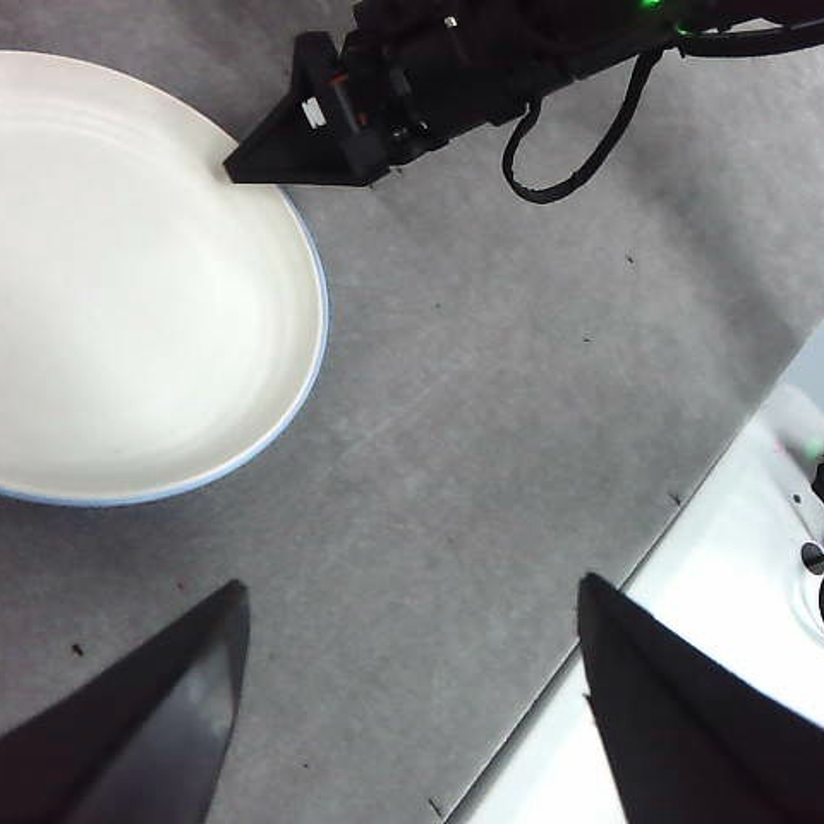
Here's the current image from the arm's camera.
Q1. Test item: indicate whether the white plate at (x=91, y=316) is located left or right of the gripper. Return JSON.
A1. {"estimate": "left"}

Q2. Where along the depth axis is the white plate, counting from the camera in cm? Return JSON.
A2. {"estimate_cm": 31.7}

